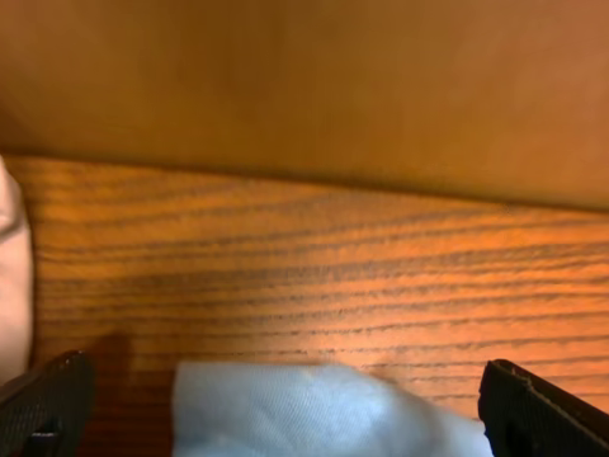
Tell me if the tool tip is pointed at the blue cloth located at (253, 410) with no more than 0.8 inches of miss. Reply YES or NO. NO
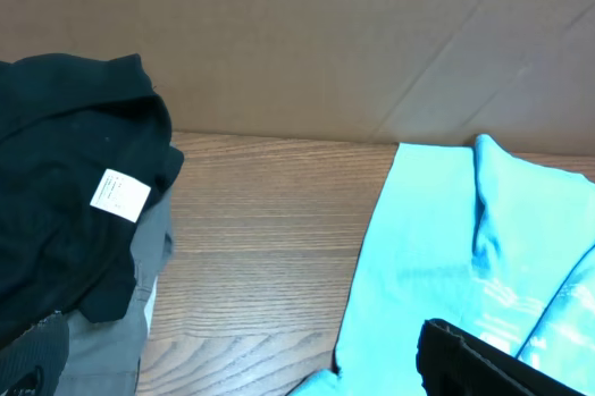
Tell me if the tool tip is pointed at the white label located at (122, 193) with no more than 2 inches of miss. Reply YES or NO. NO
